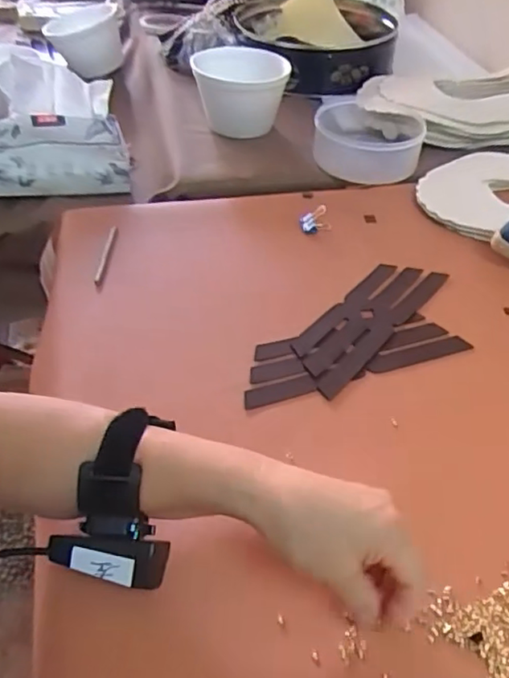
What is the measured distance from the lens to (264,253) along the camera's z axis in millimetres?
661

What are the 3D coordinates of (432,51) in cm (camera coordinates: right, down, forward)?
(30.4, -49.0, 103.9)

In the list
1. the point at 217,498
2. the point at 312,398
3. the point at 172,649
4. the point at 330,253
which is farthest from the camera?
the point at 330,253

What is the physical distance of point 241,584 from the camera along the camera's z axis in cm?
39.3

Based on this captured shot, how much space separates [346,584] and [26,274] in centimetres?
63.1

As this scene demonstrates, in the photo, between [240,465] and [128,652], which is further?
[128,652]

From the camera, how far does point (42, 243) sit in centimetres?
77.4

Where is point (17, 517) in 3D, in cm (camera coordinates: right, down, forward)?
(-47.5, 36.1, 122.6)

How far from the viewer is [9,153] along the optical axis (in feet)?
2.574

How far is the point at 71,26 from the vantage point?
41.34 inches

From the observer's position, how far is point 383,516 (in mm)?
329

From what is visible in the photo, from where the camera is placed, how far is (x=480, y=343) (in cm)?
55.5

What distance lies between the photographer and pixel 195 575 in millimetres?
403

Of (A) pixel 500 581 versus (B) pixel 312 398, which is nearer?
(A) pixel 500 581

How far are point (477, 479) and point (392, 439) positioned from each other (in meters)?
0.073

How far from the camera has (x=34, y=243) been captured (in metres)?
0.774

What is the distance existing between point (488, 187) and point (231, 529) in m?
0.544

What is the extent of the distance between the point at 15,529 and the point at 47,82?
0.857m

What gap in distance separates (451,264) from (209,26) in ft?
1.768

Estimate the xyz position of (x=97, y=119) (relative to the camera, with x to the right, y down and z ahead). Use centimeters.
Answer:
(-19.4, -27.4, 79.0)

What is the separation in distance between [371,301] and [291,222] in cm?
15.5

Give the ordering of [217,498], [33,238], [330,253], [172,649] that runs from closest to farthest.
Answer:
[217,498]
[172,649]
[330,253]
[33,238]

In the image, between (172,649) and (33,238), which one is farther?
(33,238)
